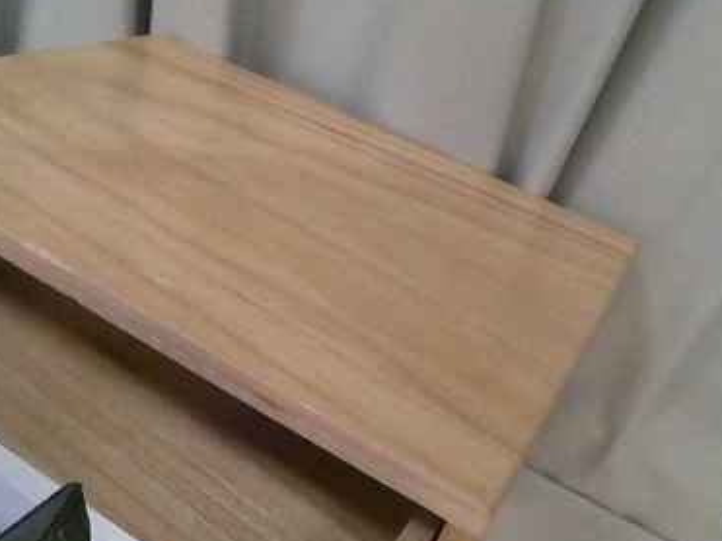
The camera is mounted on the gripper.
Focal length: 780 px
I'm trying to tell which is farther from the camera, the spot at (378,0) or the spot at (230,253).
spot at (378,0)
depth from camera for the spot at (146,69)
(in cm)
49.5
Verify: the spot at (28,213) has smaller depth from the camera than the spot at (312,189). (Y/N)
Y.
